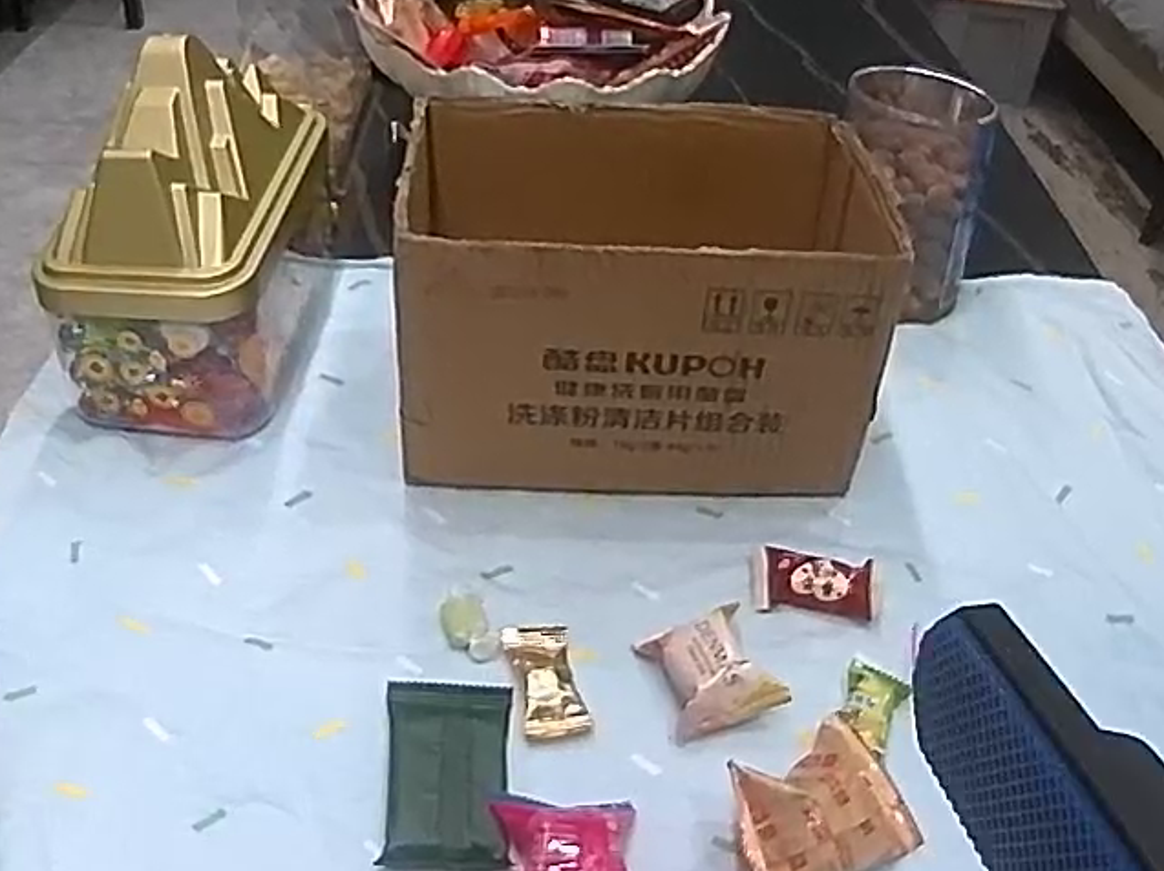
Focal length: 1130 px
Which side of the gold container seen at 167,276 would you tap to send it toward the middle of the picture, right or left? left
Suppose a half-photo thumbnail must exclude the part of the gold container seen at 167,276. Which half, left or right, should it show? right
